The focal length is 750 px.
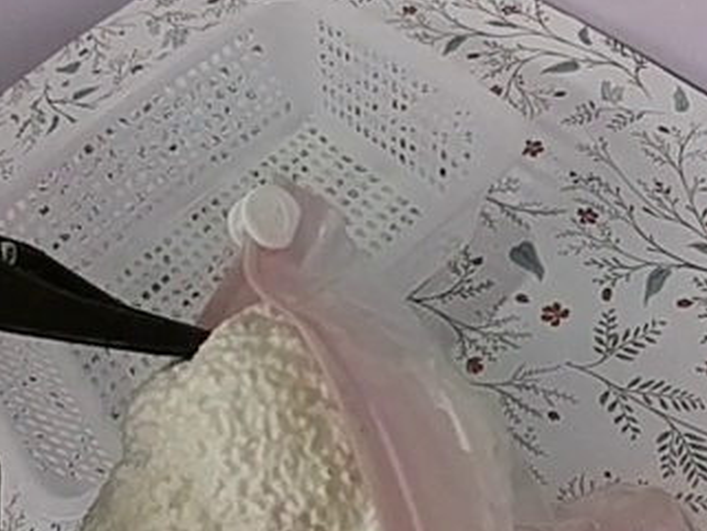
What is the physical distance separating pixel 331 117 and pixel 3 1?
457 millimetres

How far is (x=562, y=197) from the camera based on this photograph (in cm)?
50.8

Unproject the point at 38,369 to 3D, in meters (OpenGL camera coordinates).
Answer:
(-0.219, -0.069, -0.487)

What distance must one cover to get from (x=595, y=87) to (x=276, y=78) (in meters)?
0.251

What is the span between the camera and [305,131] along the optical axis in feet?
1.969

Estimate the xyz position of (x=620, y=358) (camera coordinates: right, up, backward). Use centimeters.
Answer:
(16.0, -5.5, -42.9)

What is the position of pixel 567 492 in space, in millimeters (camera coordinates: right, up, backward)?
(118, -126, -392)

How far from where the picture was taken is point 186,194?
579mm

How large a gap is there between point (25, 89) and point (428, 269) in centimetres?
52.4

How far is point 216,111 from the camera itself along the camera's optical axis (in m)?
0.563

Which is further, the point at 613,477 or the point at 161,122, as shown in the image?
the point at 161,122

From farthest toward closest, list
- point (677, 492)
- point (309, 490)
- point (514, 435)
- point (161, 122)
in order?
point (161, 122), point (514, 435), point (677, 492), point (309, 490)

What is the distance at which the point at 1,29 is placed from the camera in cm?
77.4

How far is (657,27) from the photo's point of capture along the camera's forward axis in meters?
0.554

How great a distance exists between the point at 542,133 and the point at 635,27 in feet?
0.454

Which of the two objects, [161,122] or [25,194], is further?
[161,122]

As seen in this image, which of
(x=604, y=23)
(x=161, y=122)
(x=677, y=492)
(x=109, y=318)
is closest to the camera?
(x=109, y=318)

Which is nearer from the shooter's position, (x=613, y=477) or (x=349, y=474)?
(x=349, y=474)

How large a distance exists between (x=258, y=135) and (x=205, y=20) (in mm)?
223

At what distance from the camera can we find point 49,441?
16.29 inches

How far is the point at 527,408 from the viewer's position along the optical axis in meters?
0.426

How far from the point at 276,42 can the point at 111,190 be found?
0.167m

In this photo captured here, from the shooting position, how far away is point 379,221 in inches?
20.81
